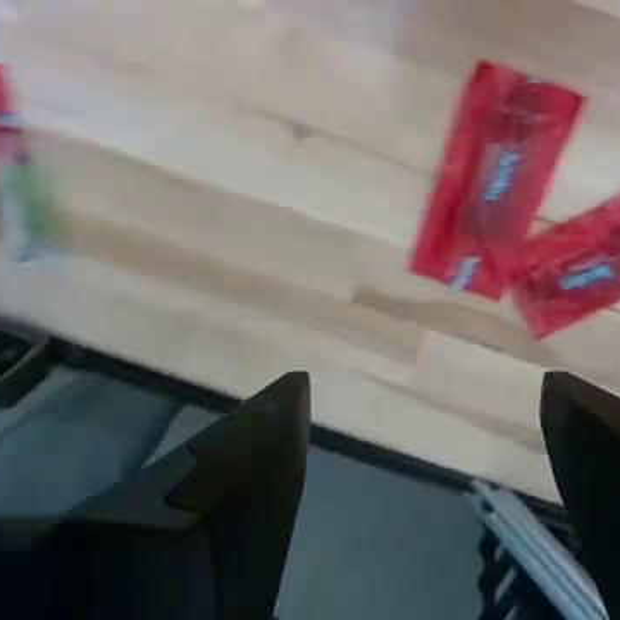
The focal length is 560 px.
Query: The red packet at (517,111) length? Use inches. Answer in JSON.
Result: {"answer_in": 4.5}
